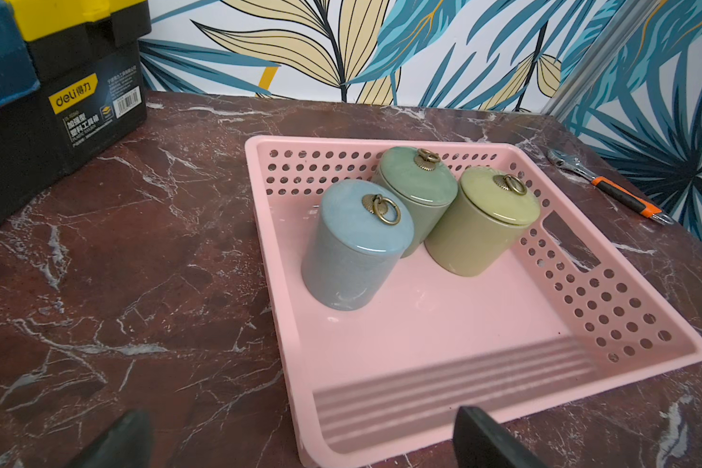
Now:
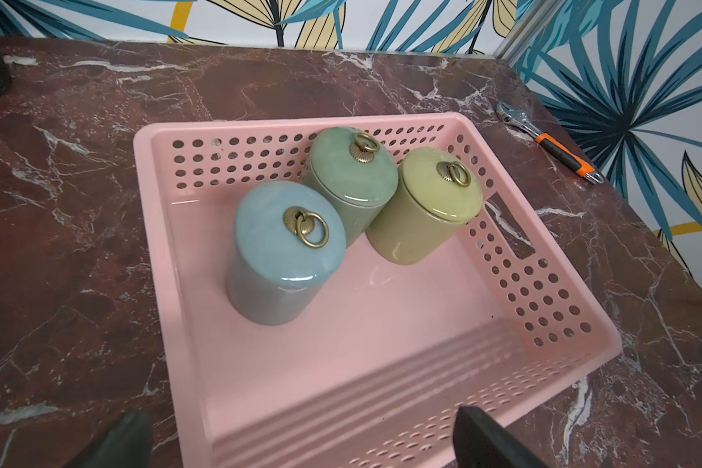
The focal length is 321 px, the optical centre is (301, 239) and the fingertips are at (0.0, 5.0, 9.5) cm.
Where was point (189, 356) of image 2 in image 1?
[292, 312]
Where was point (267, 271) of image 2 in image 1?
[348, 240]
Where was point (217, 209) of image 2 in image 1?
[295, 215]
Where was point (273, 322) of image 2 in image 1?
[345, 306]
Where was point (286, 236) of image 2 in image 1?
[365, 214]
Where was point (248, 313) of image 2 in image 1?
[322, 298]
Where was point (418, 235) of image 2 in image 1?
[477, 242]
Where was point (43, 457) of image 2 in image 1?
[154, 385]
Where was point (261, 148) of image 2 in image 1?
[336, 162]
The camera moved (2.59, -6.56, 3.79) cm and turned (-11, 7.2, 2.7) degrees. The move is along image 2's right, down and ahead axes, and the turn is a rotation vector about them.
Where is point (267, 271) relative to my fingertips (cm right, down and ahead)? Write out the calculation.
In image 1: (348, 240)
Lens distortion: small
Without the rotation = (348, 240) rotated by (11, -7.2, -2.7) degrees = (306, 177)
Disparity in y = 177 − 271 = -94 px
Pixels from centre = 177 − 239 = -62 px
Depth = (focal length × move down − pixels from centre × move ahead) ÷ disparity = (321 × (-6.56) − (-62) × 3.79) ÷ (-94) = (-2105.76 − (-234.98)) ÷ (-94) = -1870.78 ÷ (-94) = 19.9 cm
Right of the camera = (x − centre x) × depth ÷ focal length = (267 − 301) × 19.9 ÷ 321 = -2.1 cm
Down from the camera = (y − centre y) × depth ÷ focal length = (271 − 239) × 19.9 ÷ 321 = 2.0 cm
Offset = (right, down, depth) − fingertips = (-2.1, 2.0, 19.9) − (0.0, 5.0, 9.5) = (-2.1, -3.0, 10.4) cm
Between the fingers? no
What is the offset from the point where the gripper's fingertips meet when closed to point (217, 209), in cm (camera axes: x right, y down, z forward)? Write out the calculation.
In image 1: (295, 215)
Lens distortion: small
Without the rotation = (295, 215) rotated by (11, -7.2, -2.7) degrees = (251, 152)
Disparity in y = 152 − 209 = -57 px
Pixels from centre = 152 − 239 = -87 px
Depth = (focal length × move down − pixels from centre × move ahead) ÷ disparity = (321 × (-6.56) − (-87) × 3.79) ÷ (-57) = (-2105.76 − (-329.73)) ÷ (-57) = -1776.03 ÷ (-57) = 31.2 cm
Right of the camera ≈ -8.2 cm
Down from the camera ≈ -2.7 cm
Offset = (right, down, depth) − fingertips = (-8.2, -2.7, 31.2) − (0.0, 5.0, 9.5) = (-8.2, -7.7, 21.7) cm
Between the fingers? no
